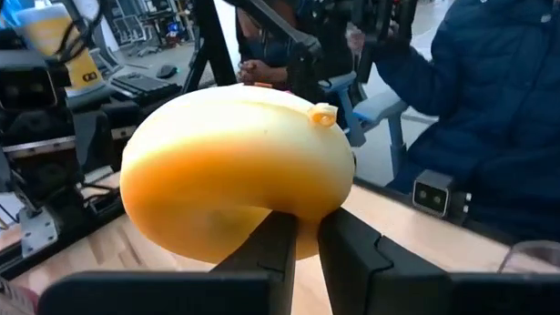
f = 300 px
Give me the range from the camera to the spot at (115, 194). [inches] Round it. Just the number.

22

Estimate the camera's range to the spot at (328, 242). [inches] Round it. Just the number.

3

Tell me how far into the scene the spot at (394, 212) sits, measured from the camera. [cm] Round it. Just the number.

40

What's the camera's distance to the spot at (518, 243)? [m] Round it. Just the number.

0.33

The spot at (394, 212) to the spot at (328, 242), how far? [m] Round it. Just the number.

0.35

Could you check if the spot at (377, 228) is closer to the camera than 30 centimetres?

no

